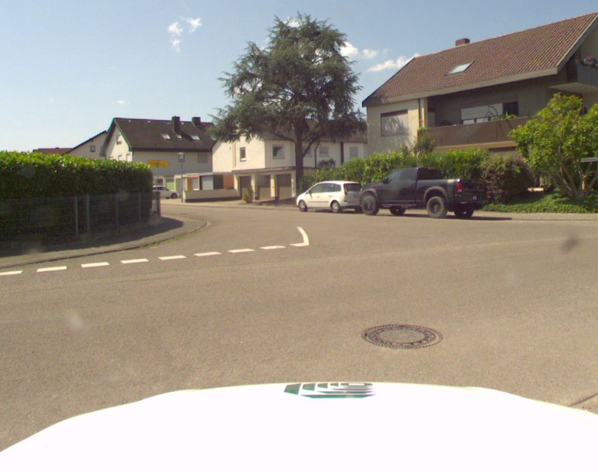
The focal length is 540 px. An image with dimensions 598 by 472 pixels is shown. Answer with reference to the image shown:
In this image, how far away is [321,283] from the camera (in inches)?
295

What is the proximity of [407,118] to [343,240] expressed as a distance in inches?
915

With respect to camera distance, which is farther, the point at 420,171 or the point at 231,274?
the point at 420,171

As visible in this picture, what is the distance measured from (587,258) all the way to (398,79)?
30857mm

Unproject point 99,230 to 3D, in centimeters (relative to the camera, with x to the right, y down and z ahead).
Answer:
(-593, -21, 1657)

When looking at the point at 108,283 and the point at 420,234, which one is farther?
the point at 420,234

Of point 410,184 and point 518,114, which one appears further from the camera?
point 518,114

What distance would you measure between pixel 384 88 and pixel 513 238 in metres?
26.9

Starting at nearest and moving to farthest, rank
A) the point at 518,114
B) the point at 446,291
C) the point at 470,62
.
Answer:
the point at 446,291, the point at 518,114, the point at 470,62

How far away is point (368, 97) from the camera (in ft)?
122

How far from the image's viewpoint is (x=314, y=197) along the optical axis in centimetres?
2793

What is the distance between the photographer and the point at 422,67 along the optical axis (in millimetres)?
36802

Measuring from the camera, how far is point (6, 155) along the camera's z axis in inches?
559

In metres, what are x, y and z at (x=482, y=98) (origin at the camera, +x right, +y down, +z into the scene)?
(10.93, -8.03, 30.87)

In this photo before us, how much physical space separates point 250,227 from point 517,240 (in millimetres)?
9454

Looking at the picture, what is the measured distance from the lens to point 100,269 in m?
10.1

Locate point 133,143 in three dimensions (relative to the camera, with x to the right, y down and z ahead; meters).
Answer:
(-20.98, -11.79, 69.16)

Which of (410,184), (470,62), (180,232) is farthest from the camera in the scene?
(470,62)

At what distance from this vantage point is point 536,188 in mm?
26800

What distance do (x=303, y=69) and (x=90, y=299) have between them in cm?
2854

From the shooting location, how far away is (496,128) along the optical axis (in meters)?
28.4

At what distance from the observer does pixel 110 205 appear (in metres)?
17.8

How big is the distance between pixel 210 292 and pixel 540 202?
62.2ft
